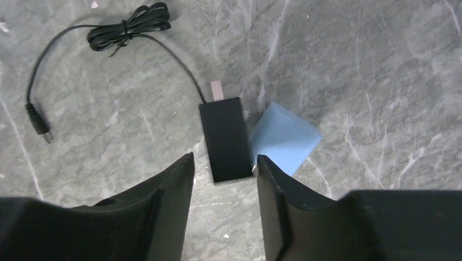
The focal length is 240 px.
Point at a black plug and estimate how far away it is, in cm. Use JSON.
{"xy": [41, 126], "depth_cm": 20.0}
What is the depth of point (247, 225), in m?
0.222
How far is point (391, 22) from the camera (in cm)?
15.6
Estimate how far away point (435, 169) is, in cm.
18.8
